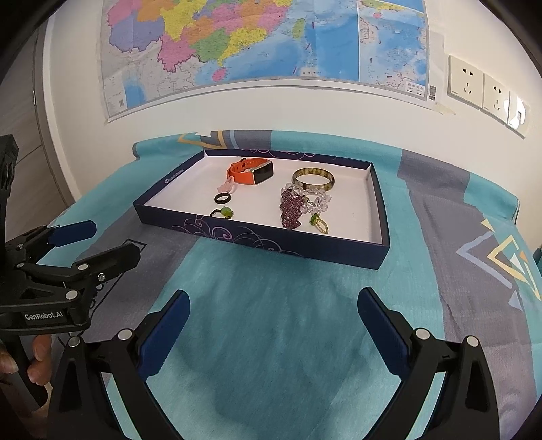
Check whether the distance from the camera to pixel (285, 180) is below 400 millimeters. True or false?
true
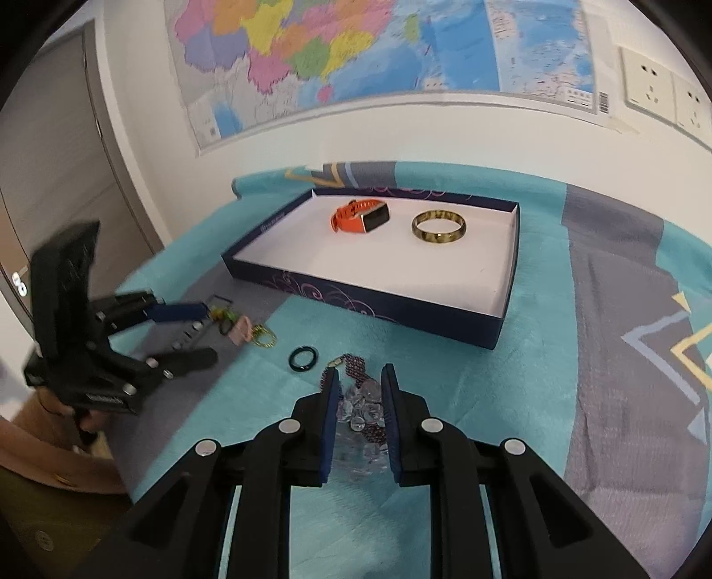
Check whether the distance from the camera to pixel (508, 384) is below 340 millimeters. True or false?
true
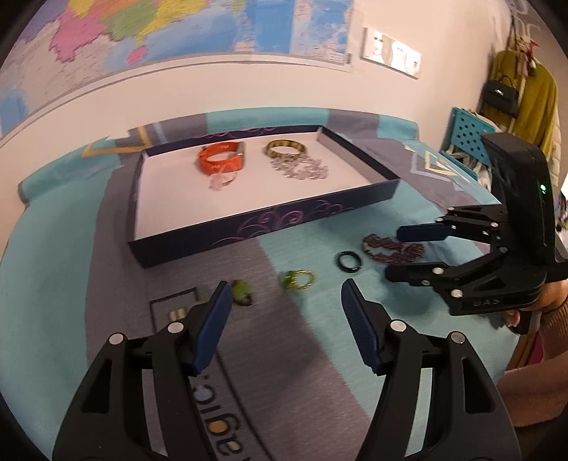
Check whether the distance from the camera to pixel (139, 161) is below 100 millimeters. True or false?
false
